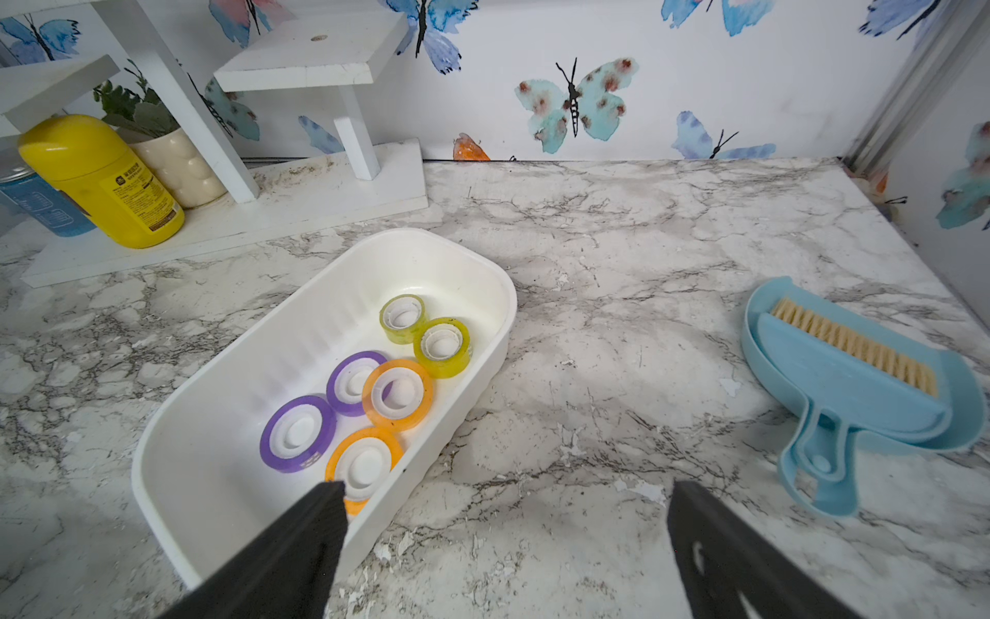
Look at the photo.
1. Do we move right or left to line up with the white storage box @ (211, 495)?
left
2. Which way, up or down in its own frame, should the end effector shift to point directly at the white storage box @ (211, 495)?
down
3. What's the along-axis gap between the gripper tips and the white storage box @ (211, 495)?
8.3cm
